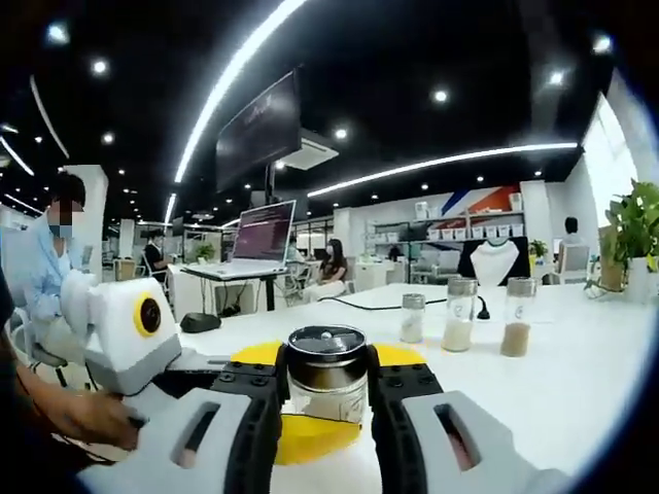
Q: Compute the depth of the spot at (x=265, y=102) in camera coordinates.
[1] 1070 millimetres
[2] 685 millimetres
A: 2
Q: Does the spot at (x=297, y=323) appear deeper in the image than the spot at (x=309, y=432)?
[1] Yes
[2] No
A: 1
Q: How far does the spot at (x=473, y=391) lie from the point of view of this shot?
[1] 86 millimetres
[2] 169 millimetres
[3] 44 millimetres
A: 2
